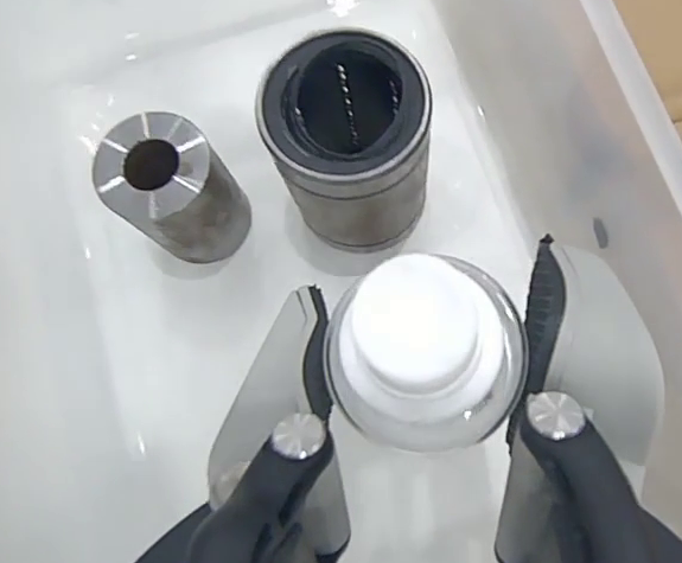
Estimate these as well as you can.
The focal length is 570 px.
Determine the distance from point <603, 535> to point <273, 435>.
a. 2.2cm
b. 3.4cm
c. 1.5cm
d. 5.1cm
d
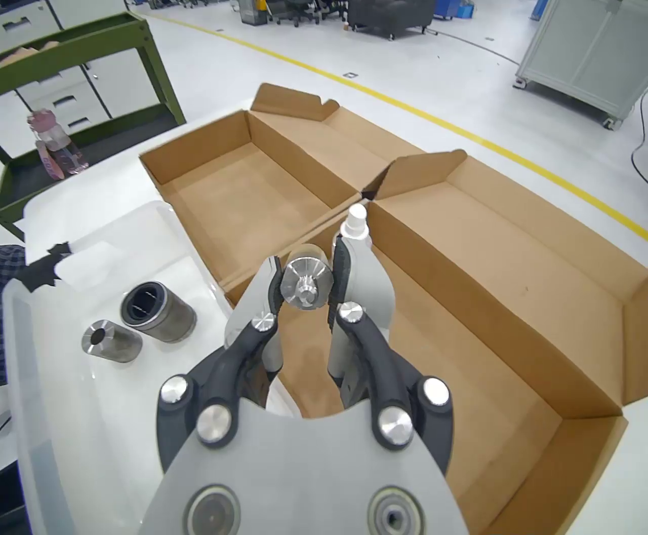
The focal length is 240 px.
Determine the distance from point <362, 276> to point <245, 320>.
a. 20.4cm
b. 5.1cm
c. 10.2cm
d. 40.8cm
b
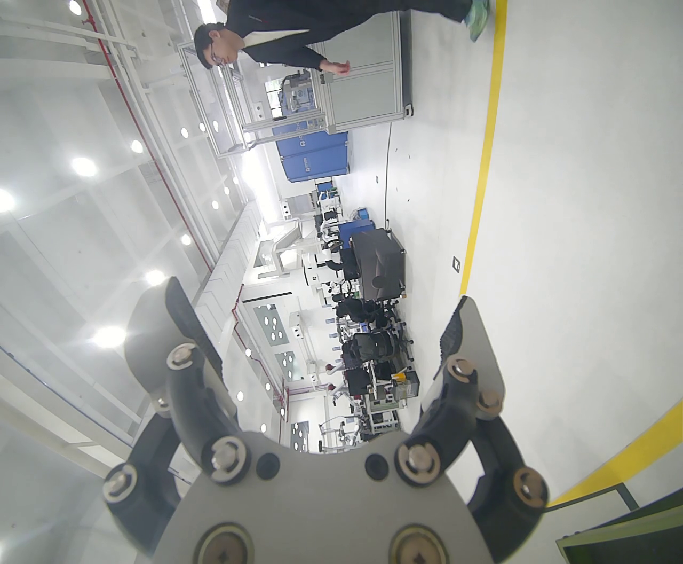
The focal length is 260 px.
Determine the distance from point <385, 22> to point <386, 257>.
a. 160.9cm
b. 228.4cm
b
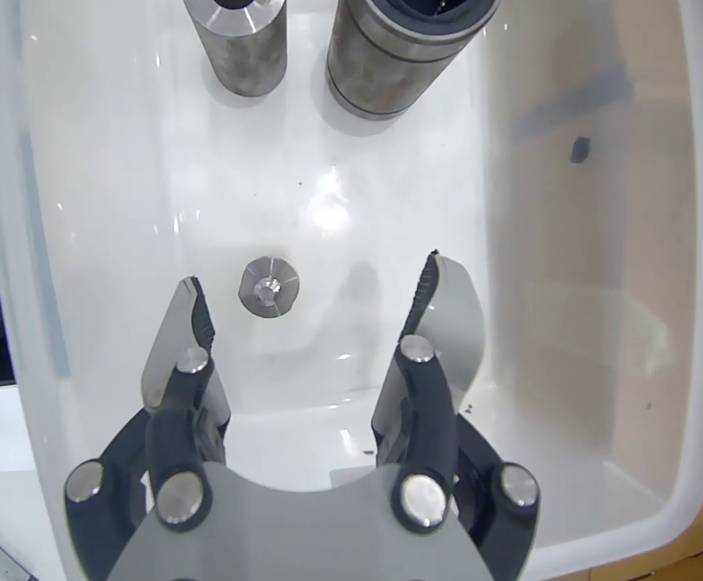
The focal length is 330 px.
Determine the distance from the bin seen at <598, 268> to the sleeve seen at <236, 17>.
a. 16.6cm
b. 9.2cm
a
